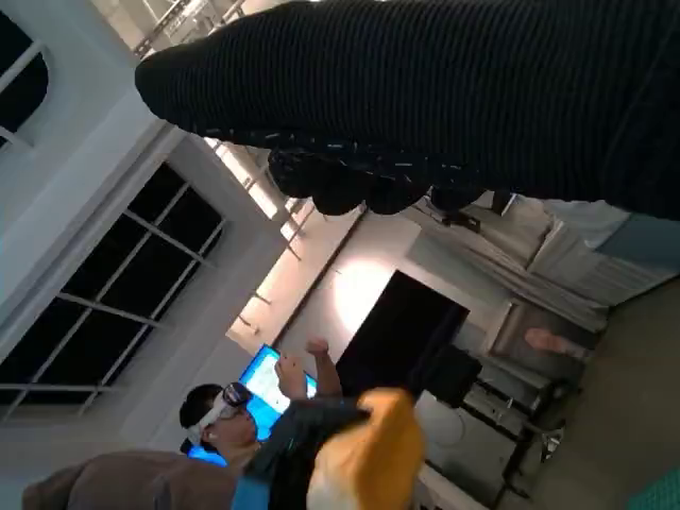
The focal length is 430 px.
(1) what depth is point (x=369, y=96) at
Use a full sentence.
Solution: In camera coordinates, point (x=369, y=96) has a depth of 6.6cm.
(2) What depth would a depth sensor at the camera report for point (x=211, y=114)? Use a full sentence.
Solution: Relative to the camera, point (x=211, y=114) sits at a depth of 7.9cm.
(3) Tell me the distance from the viewpoint to point (x=497, y=133). Use a full sentence.
Solution: In camera coordinates, point (x=497, y=133) has a depth of 6.1cm.
(4) Looking at this photo, what's the depth of point (x=352, y=103)? Use a full sentence.
Solution: From the lens, point (x=352, y=103) is about 6.7cm away.
